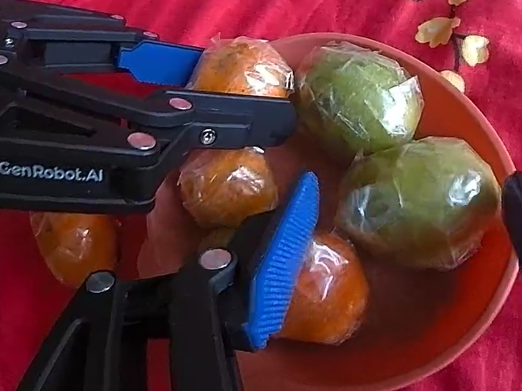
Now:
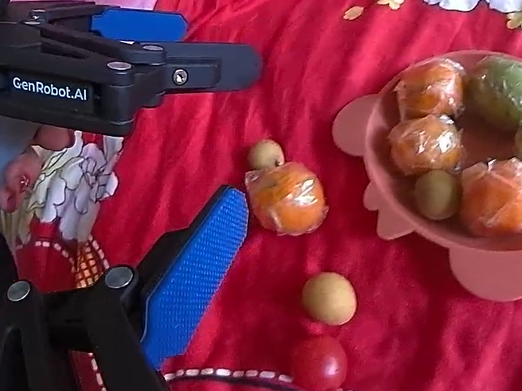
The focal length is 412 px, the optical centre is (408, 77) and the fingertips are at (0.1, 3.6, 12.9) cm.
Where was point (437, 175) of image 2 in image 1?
[223, 236]
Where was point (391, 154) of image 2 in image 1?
[179, 196]
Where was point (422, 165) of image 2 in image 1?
[208, 218]
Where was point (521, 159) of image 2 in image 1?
[338, 225]
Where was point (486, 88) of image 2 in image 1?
[307, 101]
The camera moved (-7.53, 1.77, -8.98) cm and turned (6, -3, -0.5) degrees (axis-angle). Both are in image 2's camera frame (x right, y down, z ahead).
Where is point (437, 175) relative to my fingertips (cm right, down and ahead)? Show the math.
Same point in image 1: (223, 236)
Lens distortion: too large to triangulate
Depth by eye ≈ 21.3 cm
Right of the camera = (x − centre x) × depth / focal length = (437 − 408) × 21.3 / 412 = 1.5 cm
Down from the camera = (y − centre y) × depth / focal length = (175 − 77) × 21.3 / 412 = 5.1 cm
From the fingertips = (right, down, depth) − fingertips = (1.5, 5.1, 21.3) − (0.1, 3.6, 12.9) = (1.4, 1.5, 8.4) cm
Between the fingers? no
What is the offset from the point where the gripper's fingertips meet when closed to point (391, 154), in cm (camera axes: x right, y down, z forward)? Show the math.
Same point in image 1: (179, 196)
Lens distortion: too large to triangulate
Depth by eye ≈ 23.1 cm
Right of the camera = (x − centre x) × depth / focal length = (391 − 408) × 23.1 / 412 = -1.0 cm
Down from the camera = (y − centre y) × depth / focal length = (154 − 77) × 23.1 / 412 = 4.3 cm
From the fingertips = (right, down, depth) − fingertips = (-1.0, 4.3, 23.1) − (0.1, 3.6, 12.9) = (-1.1, 0.7, 10.2) cm
Between the fingers? no
